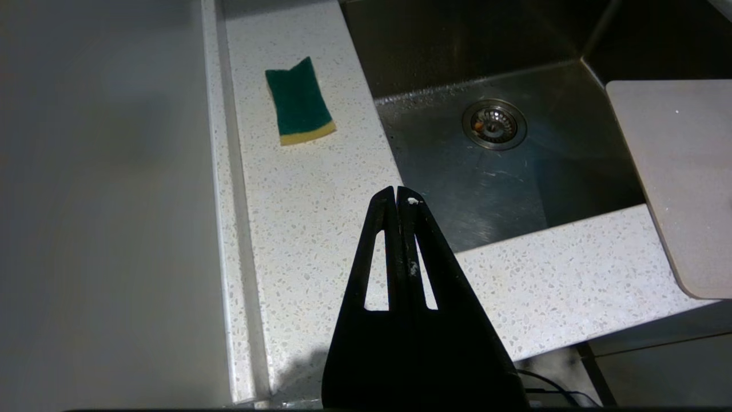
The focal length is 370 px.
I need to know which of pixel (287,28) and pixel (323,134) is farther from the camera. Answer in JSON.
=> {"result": "pixel (287,28)"}
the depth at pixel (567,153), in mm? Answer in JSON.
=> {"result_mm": 643}
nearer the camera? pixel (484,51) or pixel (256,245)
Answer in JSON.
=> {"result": "pixel (256,245)"}
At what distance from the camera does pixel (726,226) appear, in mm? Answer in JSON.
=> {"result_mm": 341}
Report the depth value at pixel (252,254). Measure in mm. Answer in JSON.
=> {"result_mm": 337}
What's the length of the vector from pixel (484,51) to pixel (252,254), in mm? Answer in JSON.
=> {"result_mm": 558}
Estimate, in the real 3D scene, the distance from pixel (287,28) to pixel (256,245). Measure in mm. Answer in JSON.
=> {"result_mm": 303}
